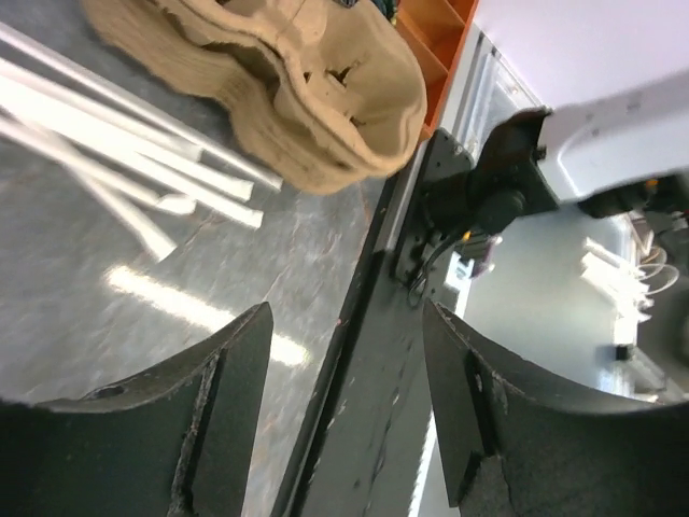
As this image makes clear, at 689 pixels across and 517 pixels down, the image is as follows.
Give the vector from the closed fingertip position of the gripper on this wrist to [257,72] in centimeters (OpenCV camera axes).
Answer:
(-5.5, -13.4, 10.8)

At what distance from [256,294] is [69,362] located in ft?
0.423

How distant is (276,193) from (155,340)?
149mm

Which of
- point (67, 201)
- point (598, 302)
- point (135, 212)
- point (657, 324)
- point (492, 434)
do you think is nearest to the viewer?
point (492, 434)

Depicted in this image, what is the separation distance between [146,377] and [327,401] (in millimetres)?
292

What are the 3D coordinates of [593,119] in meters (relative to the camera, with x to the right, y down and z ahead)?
(0.180, -0.104, 0.309)

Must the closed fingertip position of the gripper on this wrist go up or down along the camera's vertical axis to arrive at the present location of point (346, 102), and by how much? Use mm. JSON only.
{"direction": "up", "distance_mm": 127}

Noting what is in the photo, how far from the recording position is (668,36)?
1.729ft

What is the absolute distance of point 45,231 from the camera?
0.830 feet

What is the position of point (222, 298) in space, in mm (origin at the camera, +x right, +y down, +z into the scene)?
(-95, 29, 314)

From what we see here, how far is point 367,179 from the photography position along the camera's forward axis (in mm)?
422

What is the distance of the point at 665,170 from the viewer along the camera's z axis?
29.5 cm

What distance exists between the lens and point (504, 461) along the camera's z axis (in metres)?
0.069

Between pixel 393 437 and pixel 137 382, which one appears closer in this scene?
pixel 137 382

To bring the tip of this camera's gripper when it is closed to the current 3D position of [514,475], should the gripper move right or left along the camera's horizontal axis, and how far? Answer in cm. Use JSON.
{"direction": "right", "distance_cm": 2.7}

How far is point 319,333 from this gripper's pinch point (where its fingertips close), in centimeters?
21.7

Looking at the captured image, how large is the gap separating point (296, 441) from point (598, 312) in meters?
0.574

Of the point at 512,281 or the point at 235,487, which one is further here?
the point at 512,281

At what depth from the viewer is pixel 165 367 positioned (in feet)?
0.294

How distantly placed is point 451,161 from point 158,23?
346 mm

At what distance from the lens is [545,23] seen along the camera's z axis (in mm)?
557

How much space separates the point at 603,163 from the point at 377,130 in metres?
0.171

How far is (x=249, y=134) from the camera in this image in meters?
0.283

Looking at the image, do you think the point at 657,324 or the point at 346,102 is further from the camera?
the point at 657,324

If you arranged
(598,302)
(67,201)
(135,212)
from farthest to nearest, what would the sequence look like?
(598,302) > (135,212) > (67,201)

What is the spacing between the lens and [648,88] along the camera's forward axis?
0.288 metres

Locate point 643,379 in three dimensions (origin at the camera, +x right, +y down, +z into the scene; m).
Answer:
(0.507, 0.207, 0.723)
